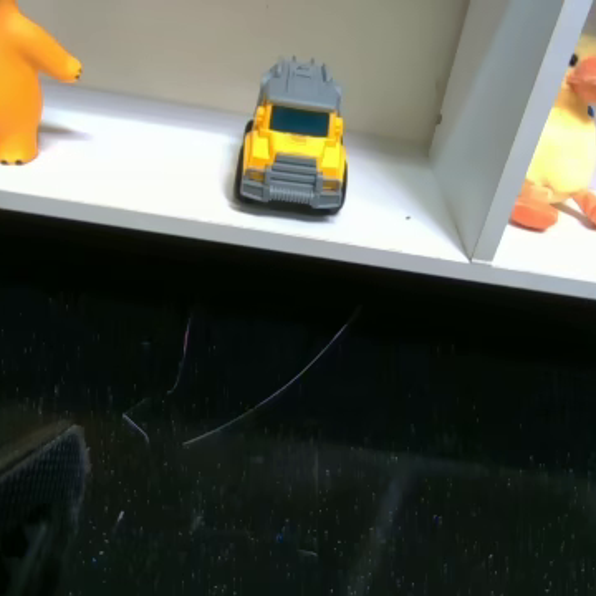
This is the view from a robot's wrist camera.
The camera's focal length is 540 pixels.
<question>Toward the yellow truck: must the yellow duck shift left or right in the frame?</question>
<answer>left</answer>
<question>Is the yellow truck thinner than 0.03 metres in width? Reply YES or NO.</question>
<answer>NO</answer>
